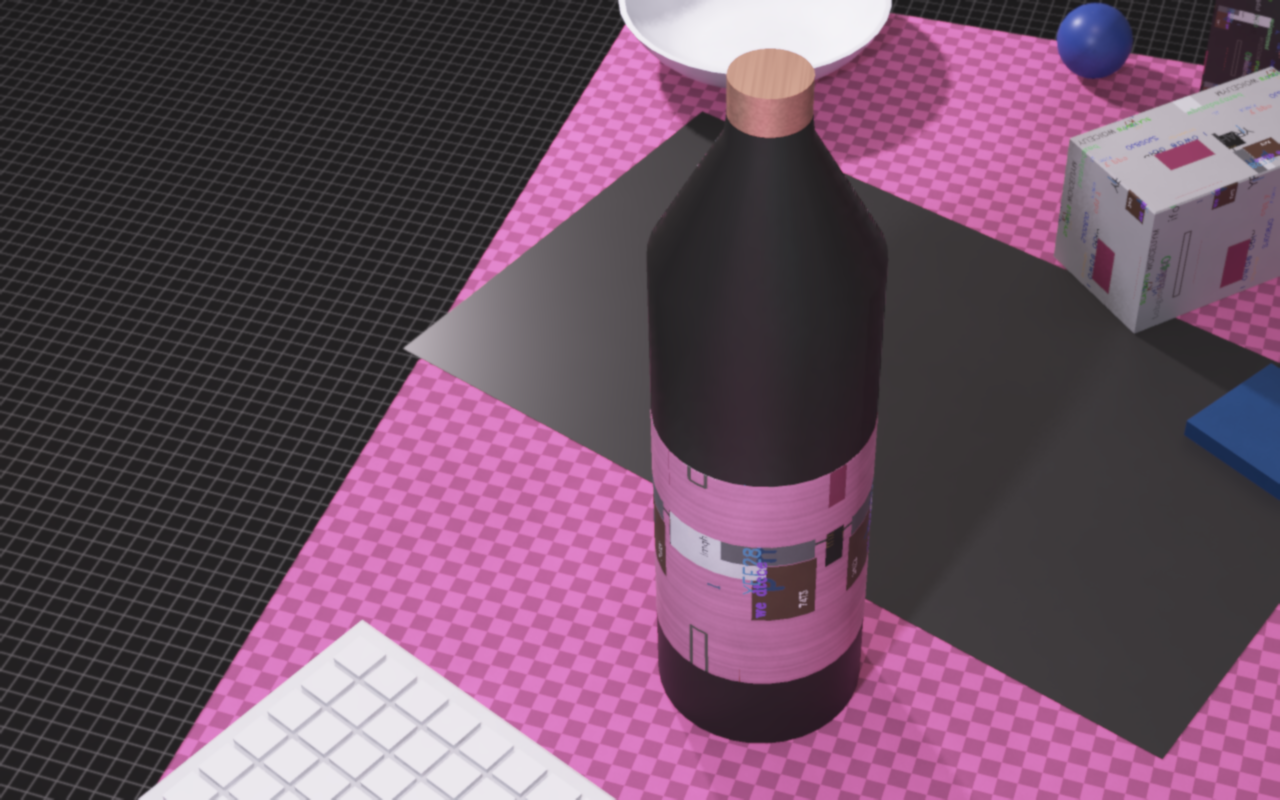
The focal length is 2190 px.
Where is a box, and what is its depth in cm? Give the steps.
Location: (1176, 202)
Edges: (1148, 111), (1215, 301)
Apparent size = √((1215 - 1148)² + (301 - 111)²) = 201 px
Actual size ≈ 10.2 cm
Depth = focal length · actual size / apparent size = 2190 · 10.2 / 201 = 111.1 cm
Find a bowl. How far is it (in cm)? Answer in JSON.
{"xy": [749, 25], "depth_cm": 130.9}
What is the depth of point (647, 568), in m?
0.999
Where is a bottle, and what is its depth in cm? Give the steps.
Location: (764, 416)
Edges: (650, 396), (878, 396)
Apparent size = 878 - 650 = 228 px
Actual size ≈ 8.5 cm
Depth = focal length · actual size / apparent size = 2190 · 8.5 / 228 = 81.6 cm
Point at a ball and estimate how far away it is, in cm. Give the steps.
Location: (1094, 41)
Edges: (1057, 41), (1132, 41)
Apparent size = 1132 - 1057 = 75 px
Actual size ≈ 4.2 cm
Depth = focal length · actual size / apparent size = 2190 · 4.2 / 75 = 122.6 cm
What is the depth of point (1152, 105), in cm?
124.7
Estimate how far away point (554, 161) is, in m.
1.223
